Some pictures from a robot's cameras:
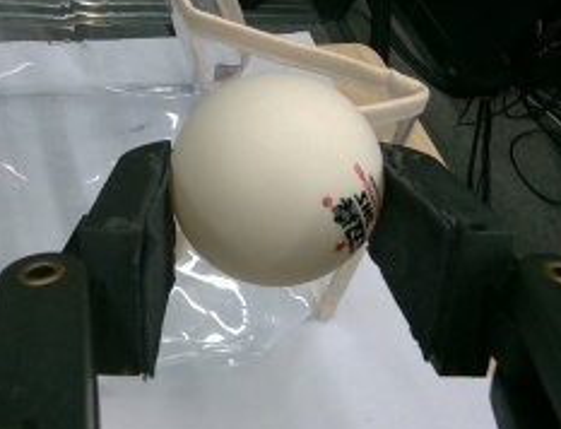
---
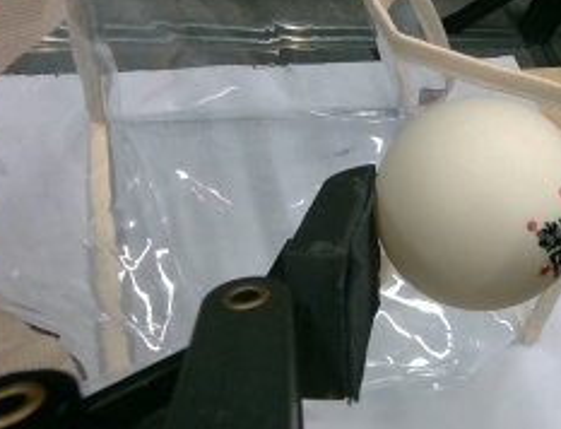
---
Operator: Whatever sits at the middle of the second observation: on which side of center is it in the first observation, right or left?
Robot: left
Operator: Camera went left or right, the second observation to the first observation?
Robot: right
